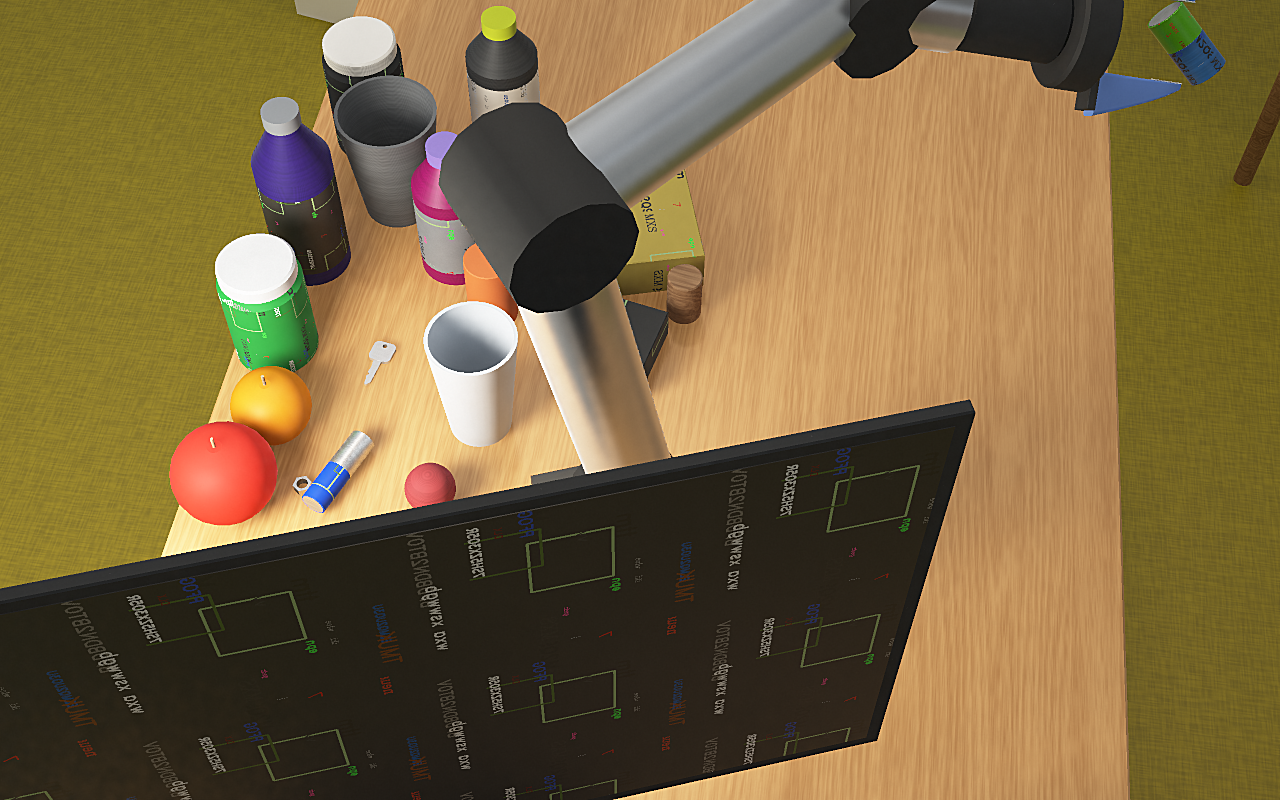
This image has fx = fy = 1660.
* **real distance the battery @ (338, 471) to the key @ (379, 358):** 13 centimetres
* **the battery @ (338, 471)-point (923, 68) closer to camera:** the battery @ (338, 471)
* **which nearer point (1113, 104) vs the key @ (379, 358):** point (1113, 104)
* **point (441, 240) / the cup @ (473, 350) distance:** 12 centimetres
